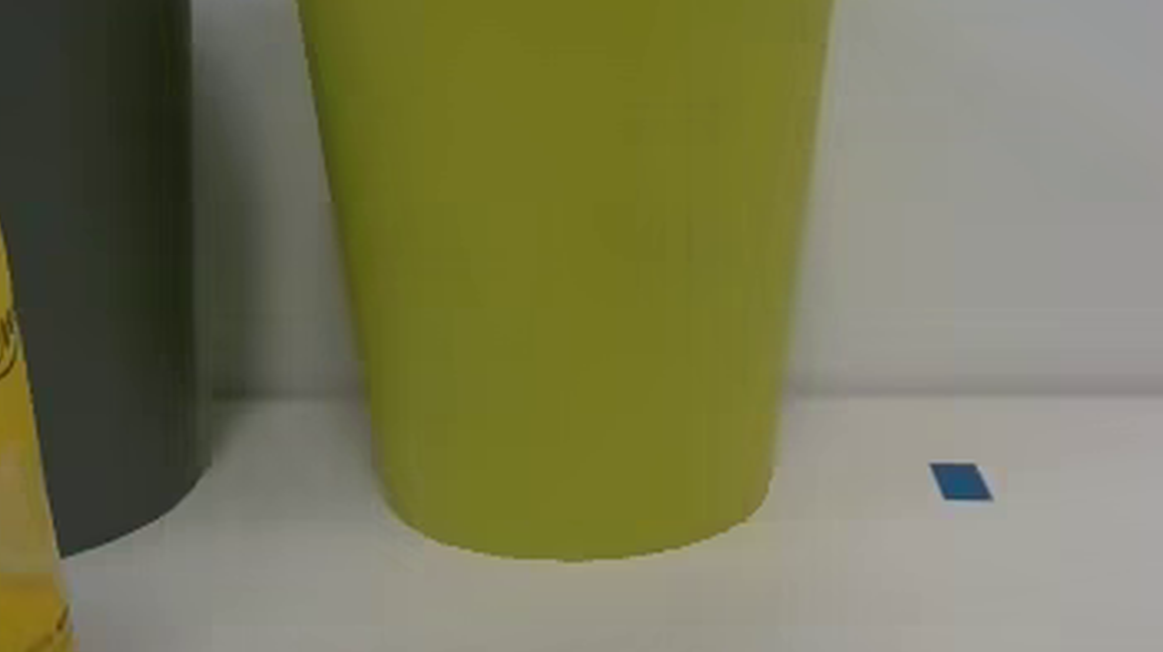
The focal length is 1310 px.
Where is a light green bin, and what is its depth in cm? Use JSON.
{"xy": [571, 203], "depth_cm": 41.4}
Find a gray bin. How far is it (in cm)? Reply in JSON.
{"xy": [38, 203], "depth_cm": 42.2}
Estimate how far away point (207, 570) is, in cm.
46.0
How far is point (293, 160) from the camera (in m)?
0.596
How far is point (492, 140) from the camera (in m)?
0.407
